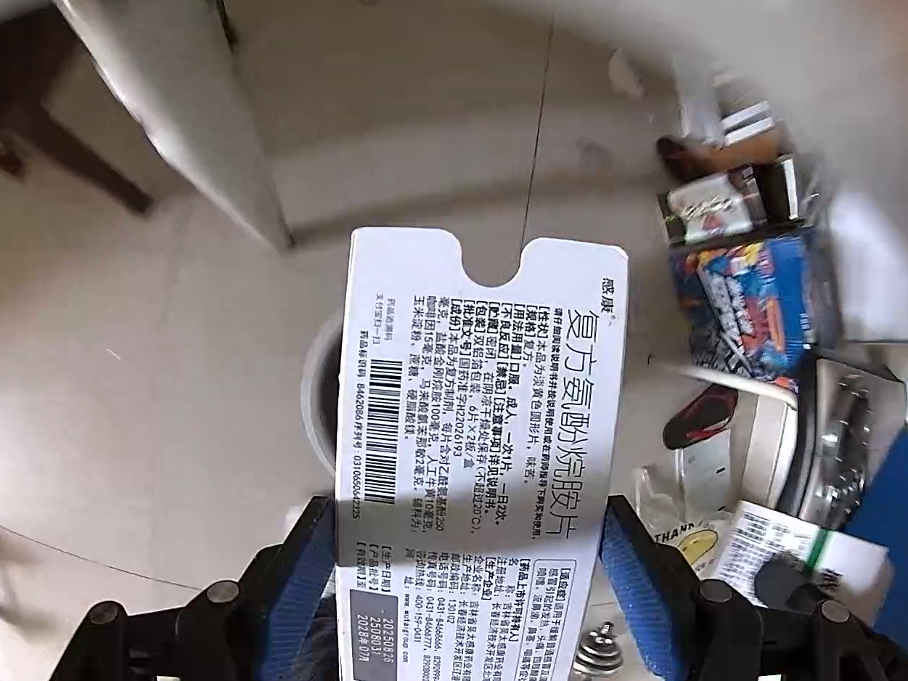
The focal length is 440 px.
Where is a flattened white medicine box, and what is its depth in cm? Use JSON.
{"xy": [475, 443], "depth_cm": 11.1}
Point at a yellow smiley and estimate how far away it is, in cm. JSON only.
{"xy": [700, 547], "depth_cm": 79.7}
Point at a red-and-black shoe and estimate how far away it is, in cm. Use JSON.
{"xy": [700, 417], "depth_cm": 85.6}
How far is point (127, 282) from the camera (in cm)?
59.0
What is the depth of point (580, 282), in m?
0.110
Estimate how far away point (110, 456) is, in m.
0.618
